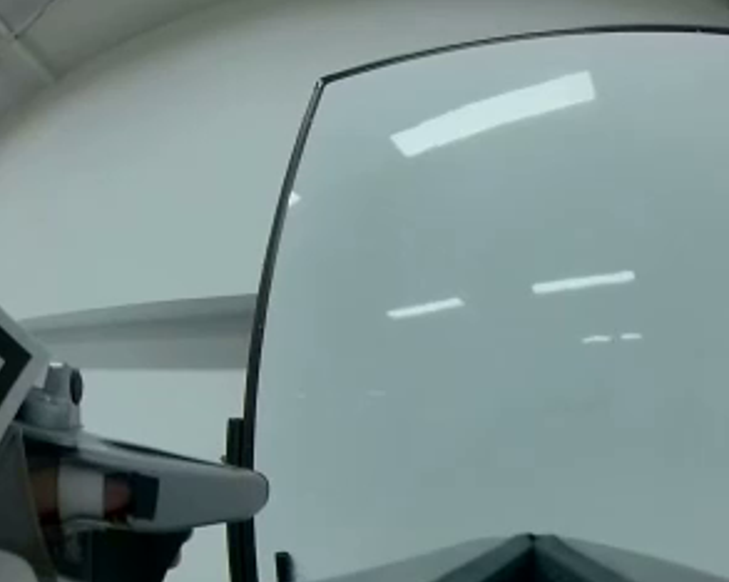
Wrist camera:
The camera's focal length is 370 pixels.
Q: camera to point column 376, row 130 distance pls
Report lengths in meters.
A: 0.557 m
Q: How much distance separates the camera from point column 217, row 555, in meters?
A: 0.898 m
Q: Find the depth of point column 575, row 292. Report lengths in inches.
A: 13.3 in
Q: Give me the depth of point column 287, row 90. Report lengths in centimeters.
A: 127.7 cm
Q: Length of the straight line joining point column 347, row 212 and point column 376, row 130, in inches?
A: 5.3 in
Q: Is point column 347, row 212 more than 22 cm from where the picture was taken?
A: yes
